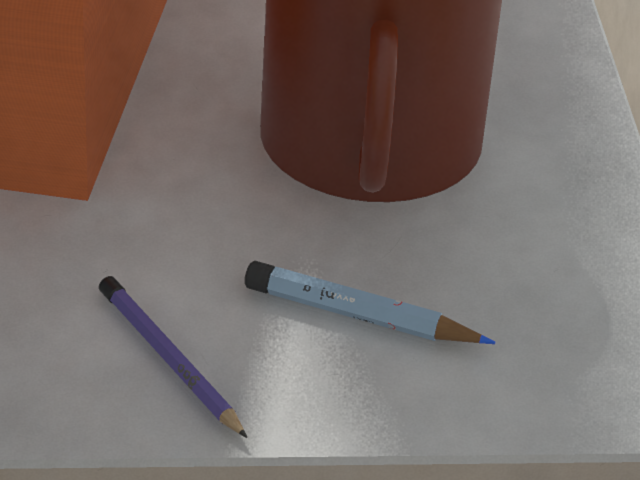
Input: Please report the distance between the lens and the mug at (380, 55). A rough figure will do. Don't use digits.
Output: Sixty-seven centimetres.
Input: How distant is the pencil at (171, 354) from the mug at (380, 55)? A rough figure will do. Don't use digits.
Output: Thirteen centimetres.
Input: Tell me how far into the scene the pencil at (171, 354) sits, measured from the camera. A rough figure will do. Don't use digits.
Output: Sixty-five centimetres.
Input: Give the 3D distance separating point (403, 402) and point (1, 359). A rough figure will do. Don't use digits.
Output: Fourteen centimetres.
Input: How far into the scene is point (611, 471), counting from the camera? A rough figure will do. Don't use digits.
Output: Sixty-four centimetres.
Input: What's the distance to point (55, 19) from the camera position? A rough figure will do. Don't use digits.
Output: Sixty-seven centimetres.
